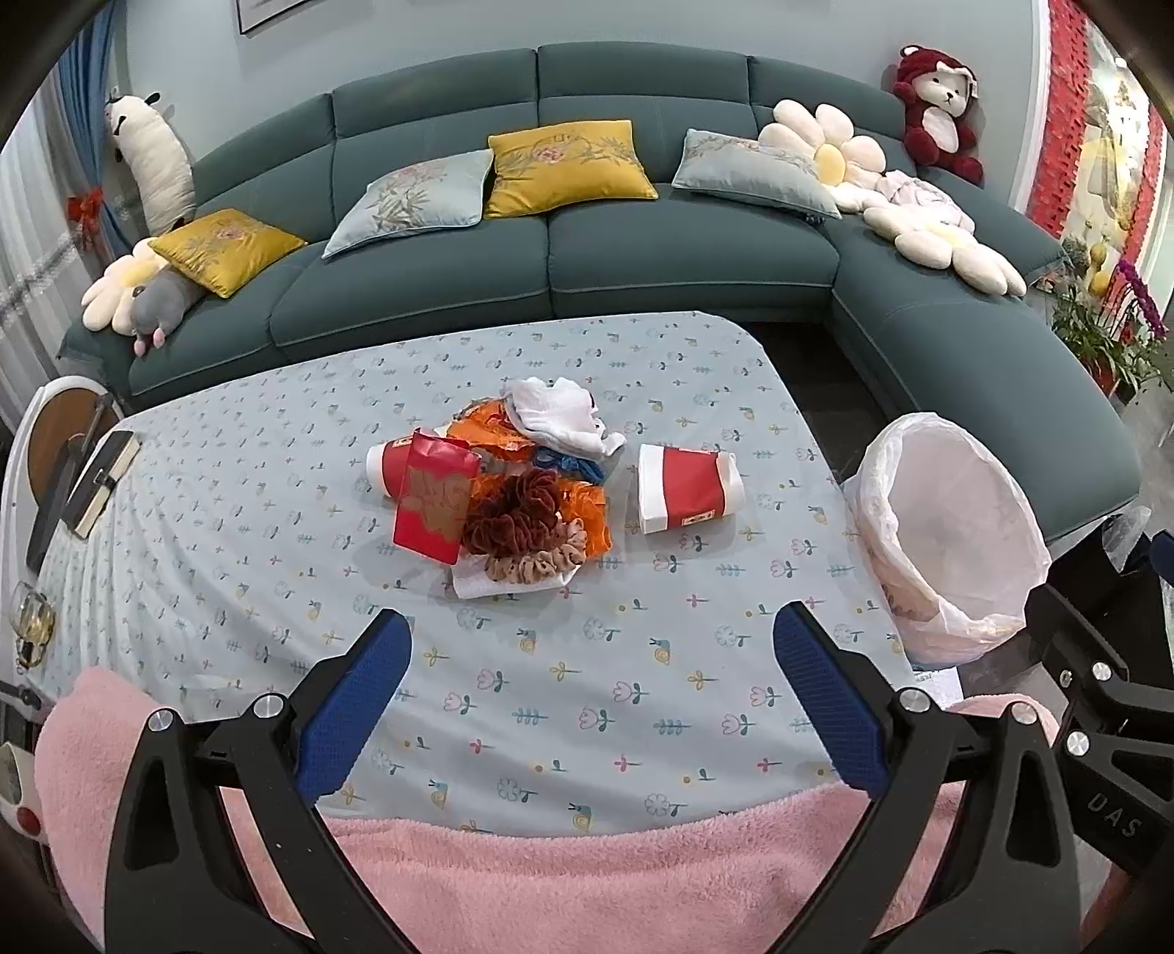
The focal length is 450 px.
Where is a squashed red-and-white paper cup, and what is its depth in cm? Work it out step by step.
Location: (687, 489)
Edges: (636, 489), (742, 486)
Apparent size = sqrt((742 - 636)^2 + (489 - 486)^2) = 106 px
Real size: about 8.6 cm
Distance from the camera = focal length * real size / apparent size = 450 * 8.6 / 106 = 36.5 cm
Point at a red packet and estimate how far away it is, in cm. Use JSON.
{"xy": [431, 496], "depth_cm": 31.8}
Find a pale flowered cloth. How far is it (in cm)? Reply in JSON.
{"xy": [551, 698], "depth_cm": 29.2}
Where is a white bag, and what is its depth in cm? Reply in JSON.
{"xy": [951, 533], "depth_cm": 45.0}
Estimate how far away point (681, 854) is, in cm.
20.6
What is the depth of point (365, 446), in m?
0.459
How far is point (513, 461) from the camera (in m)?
0.400
